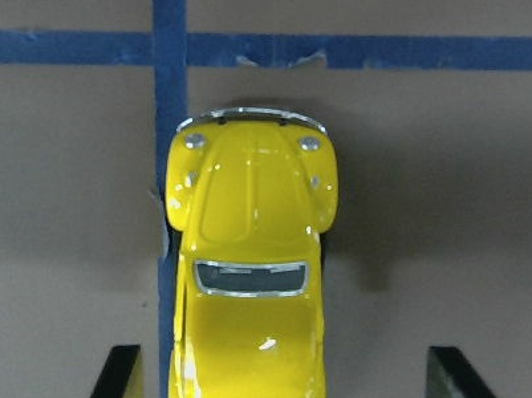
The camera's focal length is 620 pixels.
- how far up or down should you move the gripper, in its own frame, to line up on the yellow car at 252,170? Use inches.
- 2.0 inches up
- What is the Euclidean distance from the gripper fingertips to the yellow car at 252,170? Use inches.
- 2.1 inches
